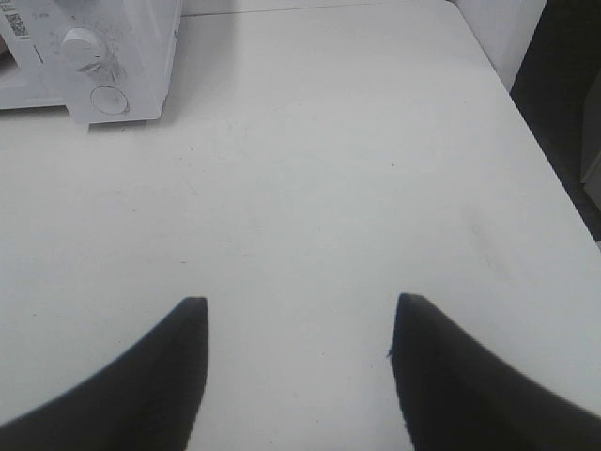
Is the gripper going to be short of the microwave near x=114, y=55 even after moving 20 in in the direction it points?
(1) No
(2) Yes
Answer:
(1) No
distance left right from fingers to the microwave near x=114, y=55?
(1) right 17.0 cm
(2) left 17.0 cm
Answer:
(2) left 17.0 cm
